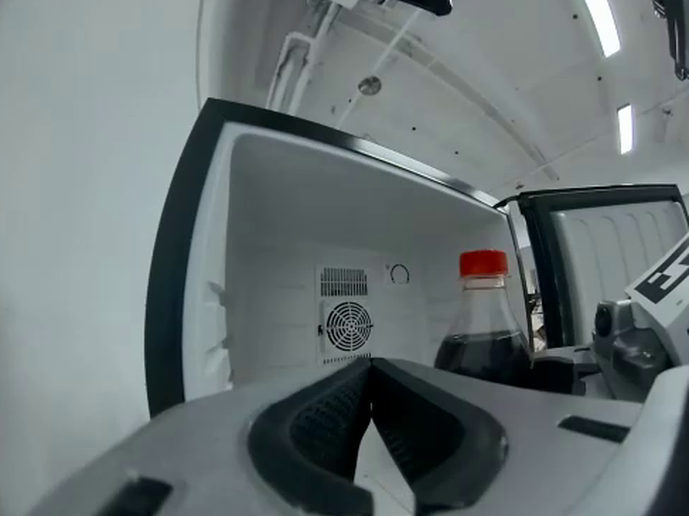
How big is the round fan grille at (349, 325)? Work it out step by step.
Actual size ≈ 8.1 cm
Edge pixels: (349, 303), (349, 351)
Size in the image = 351 - 303 = 48 px
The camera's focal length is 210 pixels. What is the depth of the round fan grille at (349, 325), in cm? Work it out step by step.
Depth = focal length × actual size / size in the image = 210 × 8.1 / 48 = 35.4 cm
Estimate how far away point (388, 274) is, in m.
0.413
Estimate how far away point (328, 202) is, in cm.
23.5
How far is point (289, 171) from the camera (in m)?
0.175
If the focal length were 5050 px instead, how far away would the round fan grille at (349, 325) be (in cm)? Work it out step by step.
Depth = focal length × actual size / size in the image = 5050 × 8.1 / 48 = 852.2 cm
